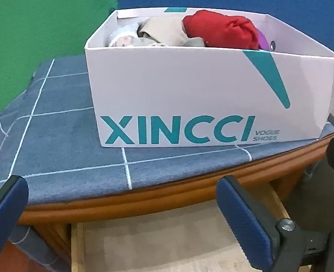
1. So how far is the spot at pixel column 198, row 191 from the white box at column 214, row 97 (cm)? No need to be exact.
9
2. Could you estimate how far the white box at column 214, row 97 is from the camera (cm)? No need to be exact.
21
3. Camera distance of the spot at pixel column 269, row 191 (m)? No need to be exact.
0.39
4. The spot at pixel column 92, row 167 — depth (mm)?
211
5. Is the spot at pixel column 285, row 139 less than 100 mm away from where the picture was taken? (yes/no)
No.
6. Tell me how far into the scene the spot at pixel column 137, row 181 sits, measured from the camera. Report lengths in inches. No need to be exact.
8
